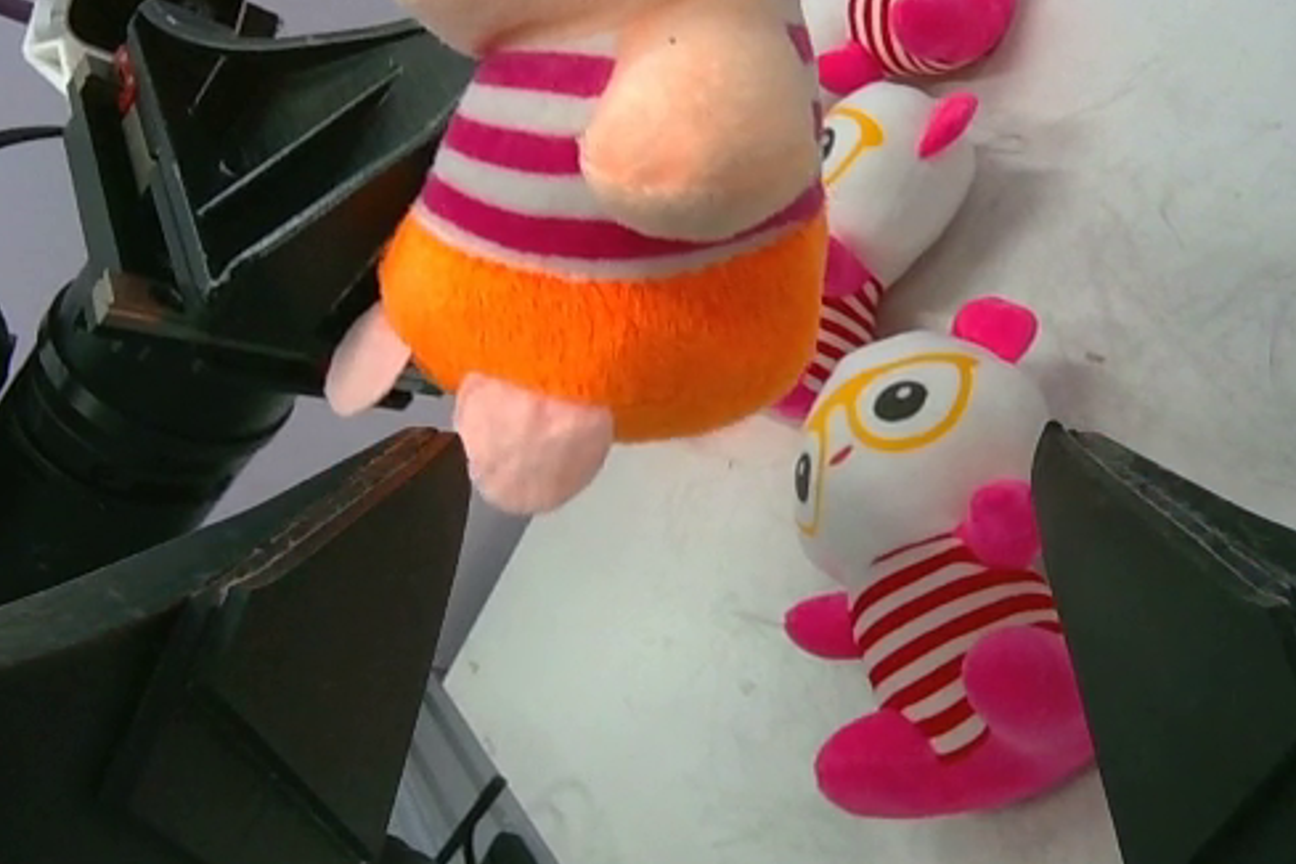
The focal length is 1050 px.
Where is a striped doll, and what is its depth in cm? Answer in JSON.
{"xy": [923, 428], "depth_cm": 39.4}
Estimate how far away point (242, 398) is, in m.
0.237
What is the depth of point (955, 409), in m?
0.393
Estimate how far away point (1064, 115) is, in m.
0.541
